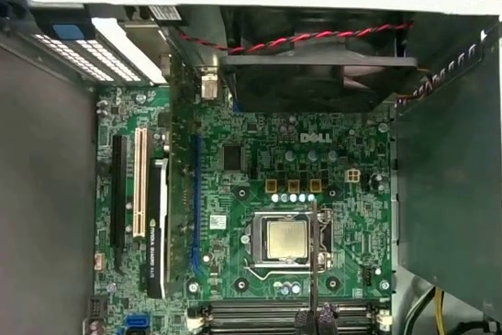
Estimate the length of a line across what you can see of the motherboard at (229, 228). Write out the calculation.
Actual span ≈ 24.4 cm
Edges: (96, 222), (390, 236)
Span in pixels = sqrt((390 - 96)^2 + (236 - 222)^2) = 294 px
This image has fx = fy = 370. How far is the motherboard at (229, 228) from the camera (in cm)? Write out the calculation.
Depth = focal length * actual span / span in pixels = 370 * 24.4 / 294 = 30.7 cm
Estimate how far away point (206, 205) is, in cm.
30.1
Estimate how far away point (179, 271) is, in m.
0.248
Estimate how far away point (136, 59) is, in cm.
24.4
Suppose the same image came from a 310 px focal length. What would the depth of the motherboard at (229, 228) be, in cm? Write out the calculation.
Depth = focal length * actual span / span in pixels = 310 * 24.4 / 294 = 25.7 cm
